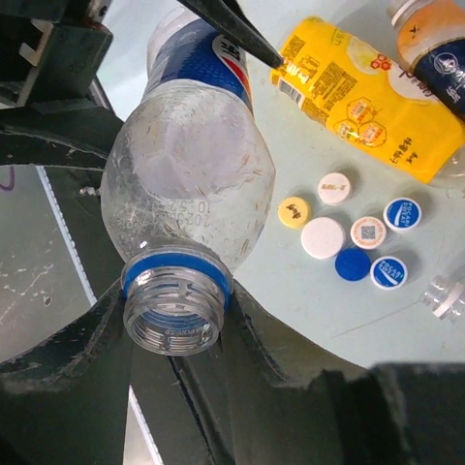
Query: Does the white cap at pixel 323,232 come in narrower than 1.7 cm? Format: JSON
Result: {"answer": false}
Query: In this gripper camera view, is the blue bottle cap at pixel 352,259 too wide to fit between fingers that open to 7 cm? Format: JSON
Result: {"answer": false}
